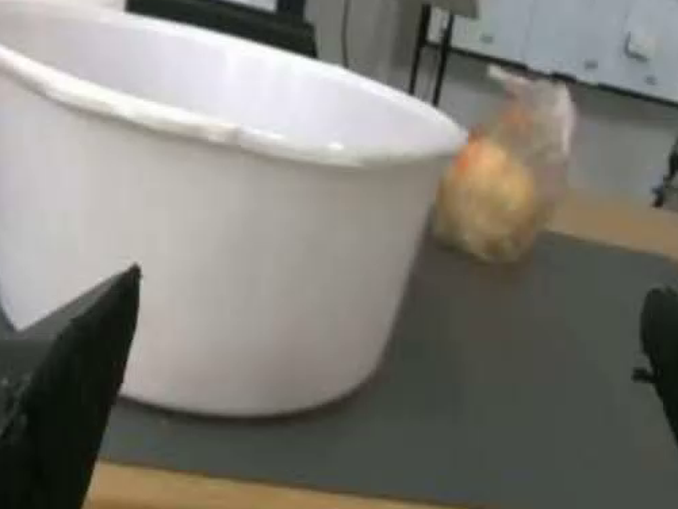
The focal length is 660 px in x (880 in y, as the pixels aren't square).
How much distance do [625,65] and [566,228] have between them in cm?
271.2

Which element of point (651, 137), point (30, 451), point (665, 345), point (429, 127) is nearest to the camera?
point (30, 451)

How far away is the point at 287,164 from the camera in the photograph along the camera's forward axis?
0.221m

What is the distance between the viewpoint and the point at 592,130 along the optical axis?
130.12 inches

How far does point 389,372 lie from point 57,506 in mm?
246

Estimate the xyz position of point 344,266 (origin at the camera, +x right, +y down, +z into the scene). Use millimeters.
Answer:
(2, 3, 252)

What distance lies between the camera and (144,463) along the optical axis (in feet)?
0.778

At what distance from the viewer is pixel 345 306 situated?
0.264 m

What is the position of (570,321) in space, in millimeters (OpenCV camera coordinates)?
(158, 35, 447)

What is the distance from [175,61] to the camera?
400 millimetres

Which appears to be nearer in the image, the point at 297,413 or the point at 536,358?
the point at 297,413

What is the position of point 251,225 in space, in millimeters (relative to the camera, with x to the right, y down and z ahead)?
(-30, -7, 227)

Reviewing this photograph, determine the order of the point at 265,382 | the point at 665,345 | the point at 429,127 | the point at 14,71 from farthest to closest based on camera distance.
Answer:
1. the point at 429,127
2. the point at 265,382
3. the point at 14,71
4. the point at 665,345

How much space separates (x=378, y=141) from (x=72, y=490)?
0.283 meters

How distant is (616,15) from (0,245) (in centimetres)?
317.0

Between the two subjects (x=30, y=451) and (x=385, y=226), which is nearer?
(x=30, y=451)

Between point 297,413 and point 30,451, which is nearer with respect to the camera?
point 30,451

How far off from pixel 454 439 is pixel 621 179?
134.52 inches

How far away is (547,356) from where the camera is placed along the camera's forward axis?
0.392m

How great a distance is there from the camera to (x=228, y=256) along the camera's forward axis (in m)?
0.230

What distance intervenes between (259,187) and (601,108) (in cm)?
338.7

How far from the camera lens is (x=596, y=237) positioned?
0.658 meters

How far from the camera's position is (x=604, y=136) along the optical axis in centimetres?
333.0
